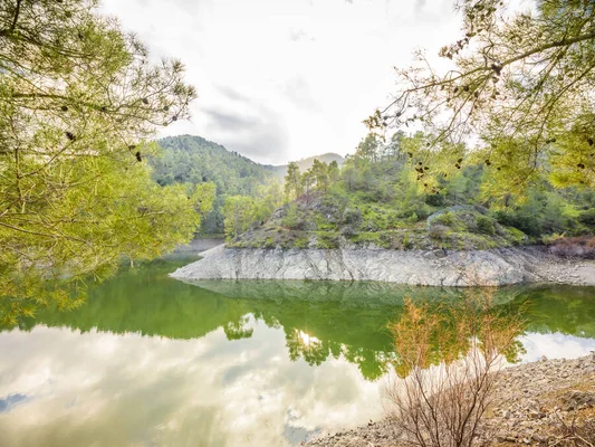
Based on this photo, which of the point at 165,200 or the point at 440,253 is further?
the point at 440,253

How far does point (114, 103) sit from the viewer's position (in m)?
3.56

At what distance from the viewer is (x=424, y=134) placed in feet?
12.0

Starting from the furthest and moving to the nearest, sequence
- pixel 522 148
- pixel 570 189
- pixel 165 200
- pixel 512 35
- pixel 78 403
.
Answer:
pixel 570 189 > pixel 78 403 > pixel 165 200 > pixel 522 148 > pixel 512 35

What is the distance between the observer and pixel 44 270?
403 cm

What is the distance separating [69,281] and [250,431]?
6459 mm

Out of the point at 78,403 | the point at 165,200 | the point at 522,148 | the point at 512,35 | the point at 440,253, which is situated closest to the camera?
the point at 512,35

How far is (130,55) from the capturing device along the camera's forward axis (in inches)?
145

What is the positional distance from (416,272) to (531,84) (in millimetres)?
26399

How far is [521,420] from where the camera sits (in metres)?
4.82

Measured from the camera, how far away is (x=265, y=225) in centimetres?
4053

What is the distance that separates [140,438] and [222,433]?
227 centimetres

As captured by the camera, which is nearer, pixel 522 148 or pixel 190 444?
pixel 522 148

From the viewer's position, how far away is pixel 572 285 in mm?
23639

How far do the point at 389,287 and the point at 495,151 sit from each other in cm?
2380

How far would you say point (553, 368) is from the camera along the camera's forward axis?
844 centimetres

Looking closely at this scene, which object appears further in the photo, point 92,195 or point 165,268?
point 165,268

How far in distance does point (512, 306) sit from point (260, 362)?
17640mm

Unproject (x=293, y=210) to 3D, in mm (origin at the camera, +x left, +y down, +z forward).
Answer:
(640, -1915, 40511)

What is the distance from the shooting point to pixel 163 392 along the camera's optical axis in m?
9.88

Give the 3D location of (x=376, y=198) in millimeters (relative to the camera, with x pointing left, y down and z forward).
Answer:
(-14592, -4572, 48872)

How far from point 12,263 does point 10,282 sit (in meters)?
0.29

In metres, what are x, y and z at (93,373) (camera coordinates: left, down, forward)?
(8.78, 6.47, 11.59)
